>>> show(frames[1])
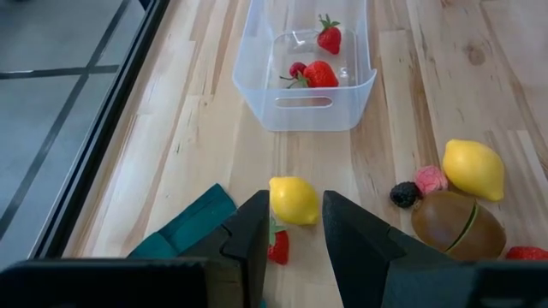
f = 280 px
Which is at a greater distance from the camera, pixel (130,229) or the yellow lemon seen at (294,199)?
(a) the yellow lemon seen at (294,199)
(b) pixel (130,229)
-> (b)
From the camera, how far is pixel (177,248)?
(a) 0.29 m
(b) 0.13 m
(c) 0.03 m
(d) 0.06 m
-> (a)
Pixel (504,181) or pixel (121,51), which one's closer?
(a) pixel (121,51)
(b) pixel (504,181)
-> (b)
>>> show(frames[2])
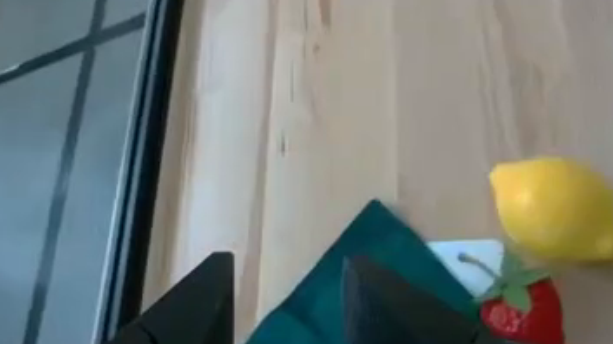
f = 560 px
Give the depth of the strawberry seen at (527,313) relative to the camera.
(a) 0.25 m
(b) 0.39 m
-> (a)
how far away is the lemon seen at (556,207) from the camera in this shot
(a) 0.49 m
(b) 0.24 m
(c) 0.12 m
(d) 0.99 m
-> (b)
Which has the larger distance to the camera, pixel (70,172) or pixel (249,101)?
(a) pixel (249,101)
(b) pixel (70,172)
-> (b)
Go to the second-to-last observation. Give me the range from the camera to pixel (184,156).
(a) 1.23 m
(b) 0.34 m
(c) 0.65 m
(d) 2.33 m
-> (b)
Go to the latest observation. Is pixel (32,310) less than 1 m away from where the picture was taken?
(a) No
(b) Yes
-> (a)
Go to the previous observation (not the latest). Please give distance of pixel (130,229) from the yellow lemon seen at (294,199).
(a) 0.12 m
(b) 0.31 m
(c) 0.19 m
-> (c)
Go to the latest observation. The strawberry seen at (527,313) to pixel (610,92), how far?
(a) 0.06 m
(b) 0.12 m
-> (b)
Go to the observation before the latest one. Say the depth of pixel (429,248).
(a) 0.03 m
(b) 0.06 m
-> (b)
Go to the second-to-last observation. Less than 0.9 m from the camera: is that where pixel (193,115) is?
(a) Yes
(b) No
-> (a)
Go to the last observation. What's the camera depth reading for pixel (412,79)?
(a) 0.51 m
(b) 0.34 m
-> (b)
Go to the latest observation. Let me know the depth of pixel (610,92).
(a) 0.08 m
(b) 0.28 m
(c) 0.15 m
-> (b)
